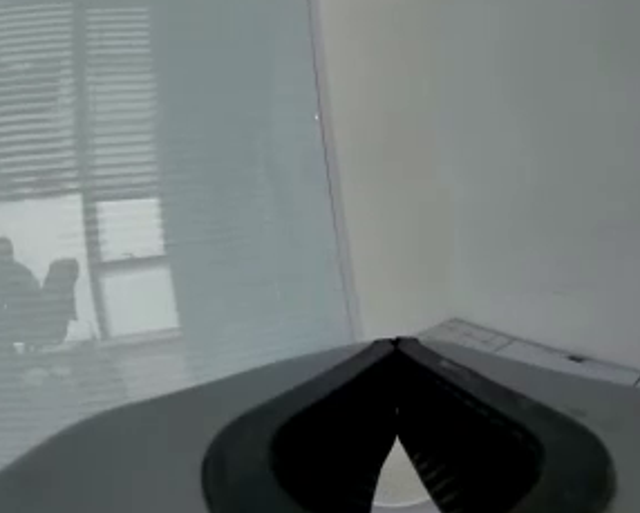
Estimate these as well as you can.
Estimate the distance between the camera and point x=603, y=110. I need it in centimeters. Use a full sentence. -> By my estimate, point x=603, y=110 is 40.1 centimeters from the camera.
What depth does the camera see point x=410, y=180 at? I need it in centimeters. Use a full sentence. -> In camera coordinates, point x=410, y=180 has a depth of 86.1 centimeters.
Distance of point x=271, y=325 from the lens? I need it in centimeters. Use a full sentence. -> Along the camera's viewing axis, point x=271, y=325 is 80.7 centimeters out.
What is the distance between the camera and point x=518, y=316? I need it in centimeters. Use a full sentence. -> Point x=518, y=316 lies at roughly 68.1 centimeters from the camera.
Please compute the straight-line distance between point x=518, y=316 and point x=598, y=164. I need it in centimeters. Use a full sentence. -> The actual distance between point x=518, y=316 and point x=598, y=164 is close to 38.2 centimeters.
Which has the larger depth value, point x=88, y=169 or point x=598, y=164? Use a full sentence. -> Of point x=88, y=169 and point x=598, y=164, the one sitting further away is point x=88, y=169.
